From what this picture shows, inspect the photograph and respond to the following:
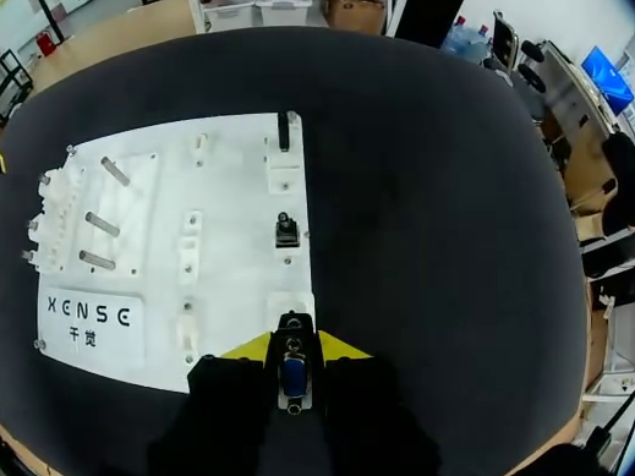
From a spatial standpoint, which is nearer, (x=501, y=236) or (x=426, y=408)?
(x=426, y=408)

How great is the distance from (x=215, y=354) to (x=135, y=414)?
107 mm

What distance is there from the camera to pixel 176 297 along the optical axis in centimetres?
17.7

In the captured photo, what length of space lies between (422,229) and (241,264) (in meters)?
0.160

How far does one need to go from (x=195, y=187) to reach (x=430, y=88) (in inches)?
12.74

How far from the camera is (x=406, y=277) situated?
0.208 m

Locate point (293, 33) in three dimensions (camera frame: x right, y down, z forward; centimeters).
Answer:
(-3.3, -31.2, 30.2)

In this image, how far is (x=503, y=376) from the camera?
18.9 centimetres

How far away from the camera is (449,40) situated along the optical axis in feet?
3.787

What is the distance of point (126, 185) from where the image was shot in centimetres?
19.1

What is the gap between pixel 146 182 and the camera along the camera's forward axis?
197mm

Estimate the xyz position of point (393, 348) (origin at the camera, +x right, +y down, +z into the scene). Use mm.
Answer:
(62, 88, 189)

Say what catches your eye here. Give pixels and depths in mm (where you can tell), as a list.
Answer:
- white socket block [286, 311]
- multi-pin plug [294, 371]: 88 mm

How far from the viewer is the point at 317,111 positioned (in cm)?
25.1

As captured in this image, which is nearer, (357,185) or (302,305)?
(302,305)

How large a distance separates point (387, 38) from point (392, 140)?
24.9 cm

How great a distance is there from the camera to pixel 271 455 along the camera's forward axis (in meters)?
0.150

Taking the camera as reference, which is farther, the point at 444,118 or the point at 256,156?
the point at 444,118
